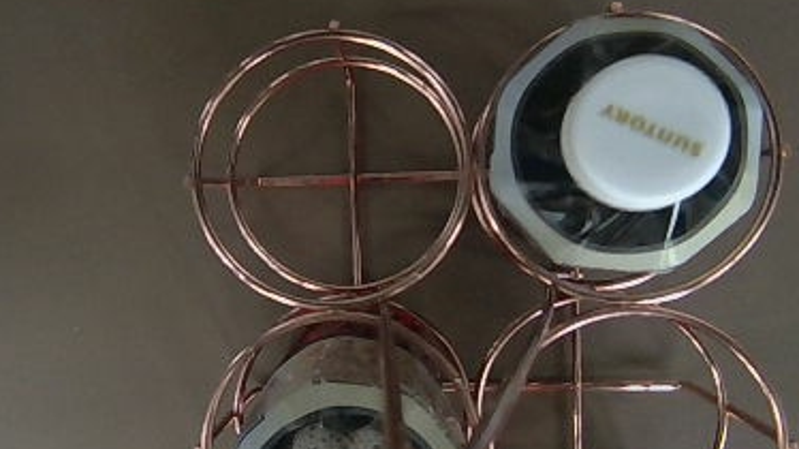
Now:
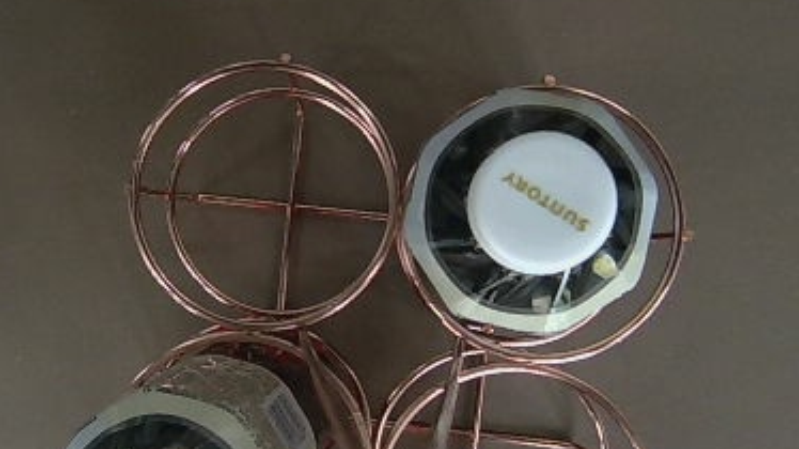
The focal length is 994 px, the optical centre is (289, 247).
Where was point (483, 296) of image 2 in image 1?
[589, 240]
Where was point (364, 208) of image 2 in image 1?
[433, 168]
